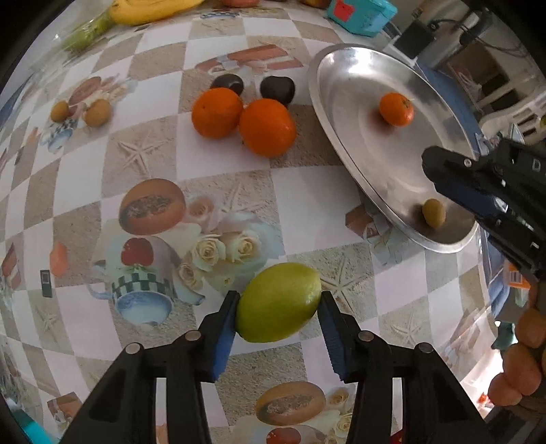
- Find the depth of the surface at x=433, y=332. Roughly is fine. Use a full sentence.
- The camera is separated from the surface at x=433, y=332 by 16 centimeters.
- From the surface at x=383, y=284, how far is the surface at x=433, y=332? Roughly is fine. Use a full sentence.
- The segment joining the surface at x=383, y=284 and the surface at x=433, y=332 has a length of 10 centimeters.
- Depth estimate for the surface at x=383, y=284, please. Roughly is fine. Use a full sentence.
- The camera's distance to the surface at x=383, y=284 comes out to 15 centimeters.
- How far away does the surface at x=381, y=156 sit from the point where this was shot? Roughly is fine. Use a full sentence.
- The surface at x=381, y=156 has a depth from the camera of 16 centimeters.
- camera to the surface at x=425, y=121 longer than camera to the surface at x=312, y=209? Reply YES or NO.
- YES
